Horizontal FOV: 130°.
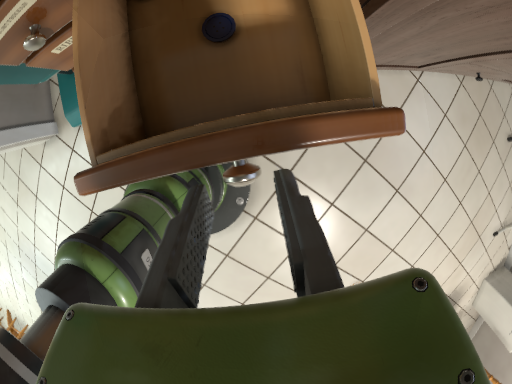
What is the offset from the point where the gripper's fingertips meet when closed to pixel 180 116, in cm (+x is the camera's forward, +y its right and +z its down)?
(3.9, -5.8, -6.2)

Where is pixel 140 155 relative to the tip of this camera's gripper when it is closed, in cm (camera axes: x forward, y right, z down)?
(-4.6, -4.8, -1.3)

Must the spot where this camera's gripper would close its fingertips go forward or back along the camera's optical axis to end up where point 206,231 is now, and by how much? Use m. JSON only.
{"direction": "back", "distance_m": 0.029}

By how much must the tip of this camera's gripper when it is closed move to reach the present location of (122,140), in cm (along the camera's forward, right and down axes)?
(0.6, -9.6, -3.5)

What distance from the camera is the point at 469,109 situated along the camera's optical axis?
2.198 ft

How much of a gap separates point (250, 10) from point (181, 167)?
0.16 meters

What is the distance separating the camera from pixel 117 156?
4.69 inches

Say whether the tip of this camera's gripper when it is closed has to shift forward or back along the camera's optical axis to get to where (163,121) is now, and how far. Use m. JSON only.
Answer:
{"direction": "forward", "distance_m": 0.040}

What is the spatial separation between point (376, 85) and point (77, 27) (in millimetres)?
197

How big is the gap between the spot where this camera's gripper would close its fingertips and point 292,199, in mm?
54

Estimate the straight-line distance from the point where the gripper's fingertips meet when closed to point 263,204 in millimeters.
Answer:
682

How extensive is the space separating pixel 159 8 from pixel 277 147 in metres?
0.19

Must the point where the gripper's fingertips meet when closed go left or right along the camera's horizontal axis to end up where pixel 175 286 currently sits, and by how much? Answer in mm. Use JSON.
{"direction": "left", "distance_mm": 21}

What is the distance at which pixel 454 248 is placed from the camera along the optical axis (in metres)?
0.90

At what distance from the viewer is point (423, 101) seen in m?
0.68

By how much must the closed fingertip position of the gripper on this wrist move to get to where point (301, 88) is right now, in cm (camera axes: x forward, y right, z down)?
(3.1, 4.7, -8.3)

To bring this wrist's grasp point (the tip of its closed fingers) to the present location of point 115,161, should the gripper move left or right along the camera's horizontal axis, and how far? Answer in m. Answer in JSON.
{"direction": "left", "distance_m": 0.065}

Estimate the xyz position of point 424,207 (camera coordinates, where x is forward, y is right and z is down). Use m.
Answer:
(0.825, 0.762, 0.070)

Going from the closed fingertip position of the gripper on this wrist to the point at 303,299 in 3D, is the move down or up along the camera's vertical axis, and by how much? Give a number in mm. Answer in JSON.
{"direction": "down", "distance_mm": 29}

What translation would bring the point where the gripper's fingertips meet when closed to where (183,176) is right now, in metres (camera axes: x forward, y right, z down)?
(0.365, -0.161, -0.031)
